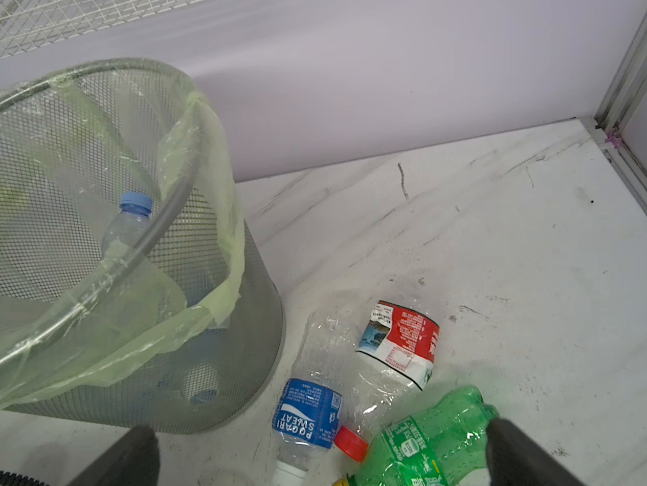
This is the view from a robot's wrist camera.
The white-labelled bottle located at [389, 372] measures 3 in across.
Of the green bottle located at [426, 450] and the white-labelled bottle located at [389, 372], the one nearer the lens is the green bottle.
The span of the white-labelled bottle located at [389, 372] along its longest direction is 8 in.
